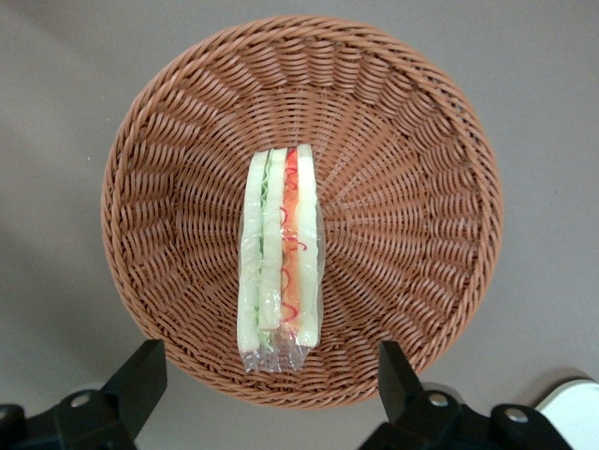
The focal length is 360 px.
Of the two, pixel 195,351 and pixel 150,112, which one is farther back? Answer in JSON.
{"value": "pixel 195,351"}

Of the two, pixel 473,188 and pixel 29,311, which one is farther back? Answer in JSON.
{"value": "pixel 29,311"}

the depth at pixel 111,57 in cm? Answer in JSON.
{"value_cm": 29.4}

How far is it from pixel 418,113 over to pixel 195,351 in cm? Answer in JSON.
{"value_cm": 25.3}

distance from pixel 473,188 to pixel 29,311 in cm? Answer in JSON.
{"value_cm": 40.5}

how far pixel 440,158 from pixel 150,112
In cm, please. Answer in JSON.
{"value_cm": 21.3}

